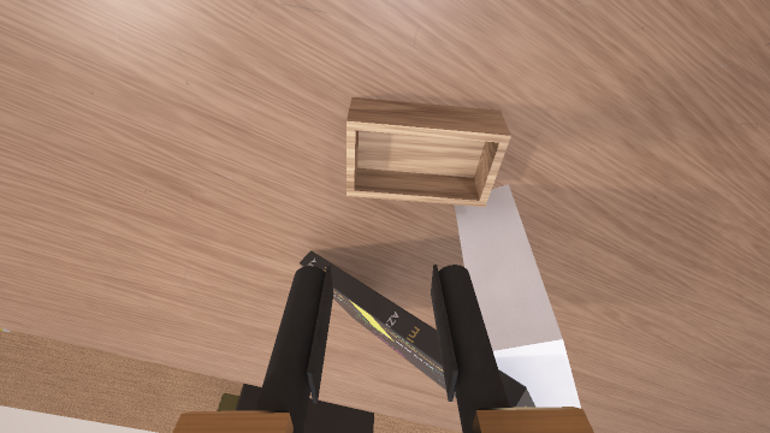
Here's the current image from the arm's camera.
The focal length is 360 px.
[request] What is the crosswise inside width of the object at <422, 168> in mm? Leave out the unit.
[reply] 32
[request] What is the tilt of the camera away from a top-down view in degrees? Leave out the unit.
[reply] 43
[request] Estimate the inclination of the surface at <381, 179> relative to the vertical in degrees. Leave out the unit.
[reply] 0
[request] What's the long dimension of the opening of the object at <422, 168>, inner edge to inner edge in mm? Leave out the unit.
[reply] 60
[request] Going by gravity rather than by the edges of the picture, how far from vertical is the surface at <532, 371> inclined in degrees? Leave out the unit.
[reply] 90
